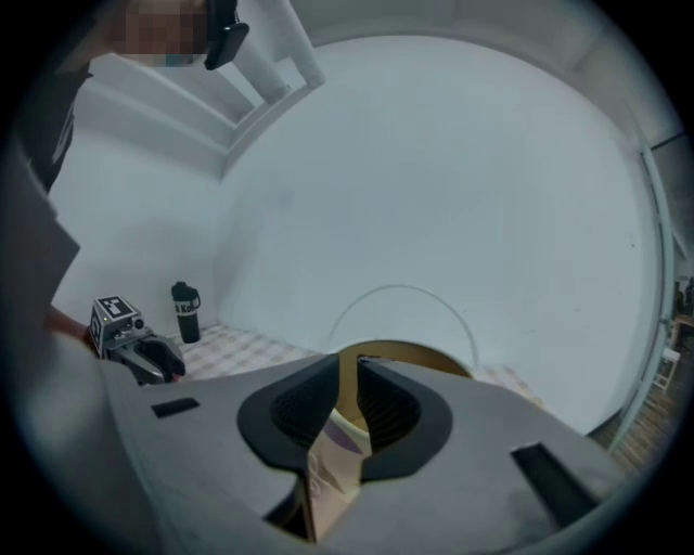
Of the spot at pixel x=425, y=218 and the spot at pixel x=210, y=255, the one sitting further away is the spot at pixel x=210, y=255.
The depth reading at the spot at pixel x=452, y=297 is 16 in.
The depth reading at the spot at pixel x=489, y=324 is 15 in.
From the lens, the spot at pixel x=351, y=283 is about 19 in away.
